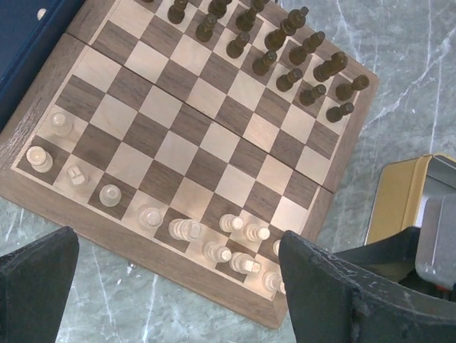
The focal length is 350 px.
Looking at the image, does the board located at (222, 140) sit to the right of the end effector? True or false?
True.
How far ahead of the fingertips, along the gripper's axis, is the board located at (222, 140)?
Around 15.7 centimetres.
